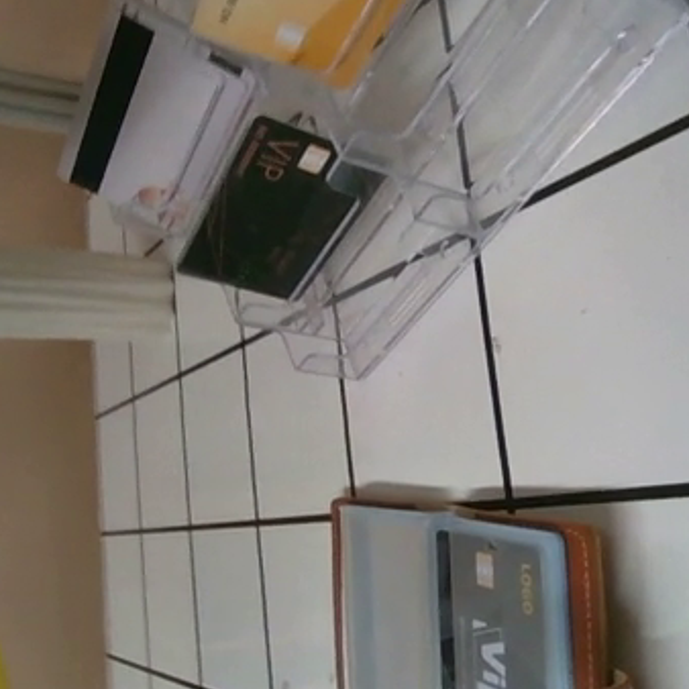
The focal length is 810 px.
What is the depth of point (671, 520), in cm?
22.5
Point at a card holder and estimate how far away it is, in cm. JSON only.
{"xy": [592, 602], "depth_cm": 23.2}
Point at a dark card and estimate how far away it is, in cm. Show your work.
Location: (282, 210)
Opposite edges: (219, 188), (331, 245)
Size in the image = sqrt((331 - 219)**2 + (245 - 188)**2) = 126 px
Real size ~ 4.8 cm
Distance = focal length * real size / size in the image = 810 * 4.8 / 126 = 30.9 cm
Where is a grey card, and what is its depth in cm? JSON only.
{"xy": [506, 641], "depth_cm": 25.5}
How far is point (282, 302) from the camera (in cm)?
34.7
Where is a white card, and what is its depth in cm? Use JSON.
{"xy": [160, 125], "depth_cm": 30.9}
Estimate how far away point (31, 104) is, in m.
0.777
